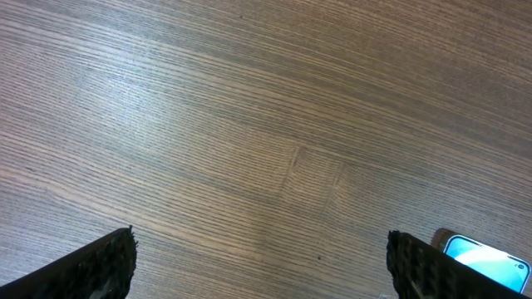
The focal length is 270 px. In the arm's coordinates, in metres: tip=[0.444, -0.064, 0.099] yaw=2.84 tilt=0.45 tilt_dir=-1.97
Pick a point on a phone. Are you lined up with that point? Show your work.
Phone: at (507, 269)
Where the gripper would land: (258, 193)
Gap right in the picture ≈ 0.196 m
Gap up in the picture ≈ -0.060 m
Picture right, in the arm's axes = (cos(yaw), sin(yaw)) = (cos(2.84), sin(2.84)) = (-0.955, 0.297)
Picture up, in the arm's axes = (-sin(yaw), cos(yaw)) = (-0.297, -0.955)
Move = gap right × picture right + gap up × picture up = 0.196 × (-0.955, 0.297) + (-0.060) × (-0.297, -0.955) = (-0.169, 0.116) m
Goal = tip + move = (0.444, -0.064) + (-0.169, 0.116) = (0.275, 0.052) m
Length of the move = √((-0.169)² + 0.116²) = 0.205 m
Lined up (within 0.02 m)? 0.205 ≥ 0.02, so no
